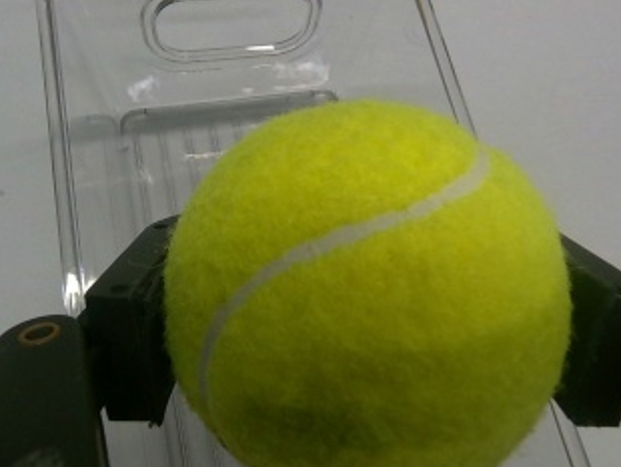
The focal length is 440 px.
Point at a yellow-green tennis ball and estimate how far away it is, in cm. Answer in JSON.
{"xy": [367, 291], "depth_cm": 5.6}
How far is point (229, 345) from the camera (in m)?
0.06
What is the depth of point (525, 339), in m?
0.06
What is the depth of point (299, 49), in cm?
20.1
